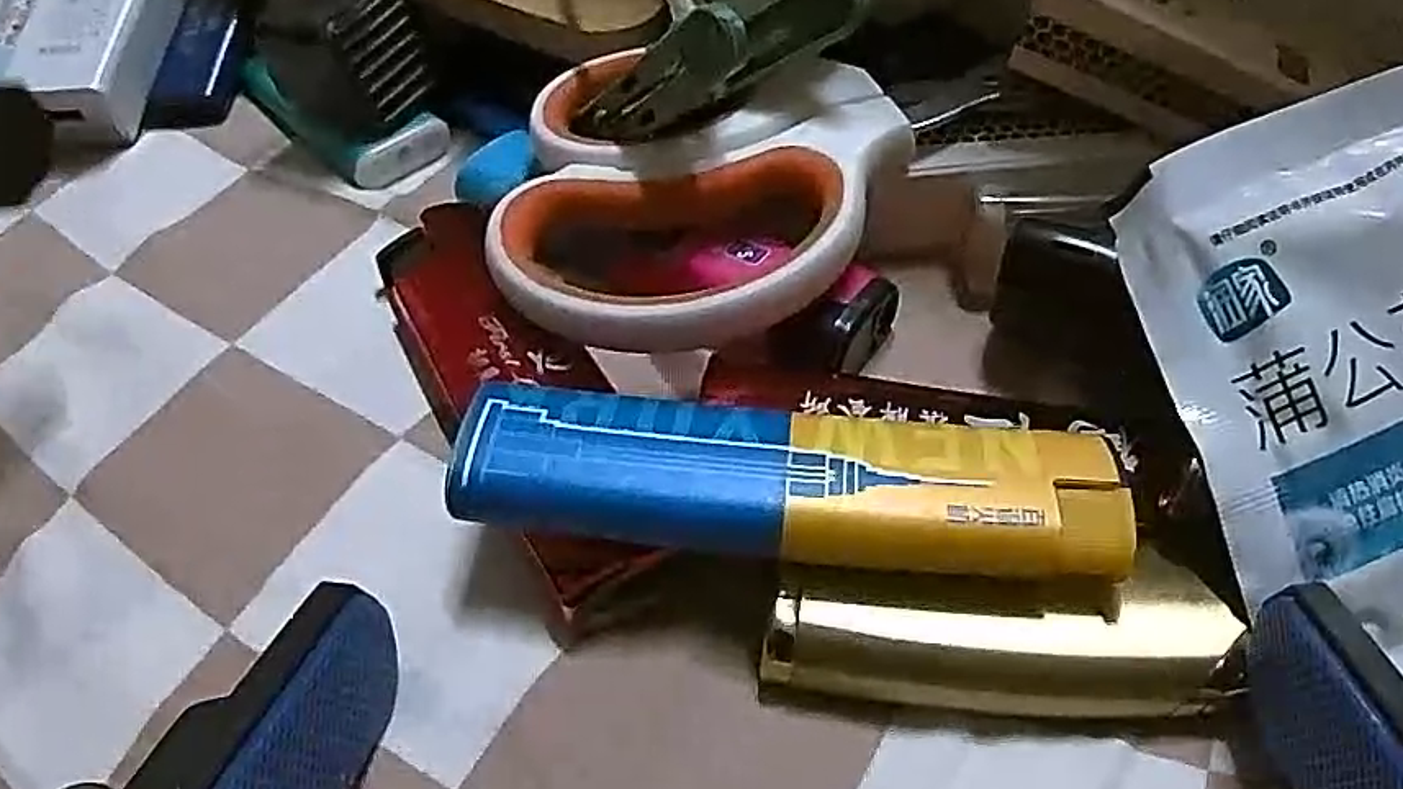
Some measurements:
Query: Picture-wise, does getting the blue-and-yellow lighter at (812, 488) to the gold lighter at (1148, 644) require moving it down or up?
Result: Down.
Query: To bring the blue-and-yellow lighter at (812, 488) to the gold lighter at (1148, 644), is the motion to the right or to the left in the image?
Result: Right.
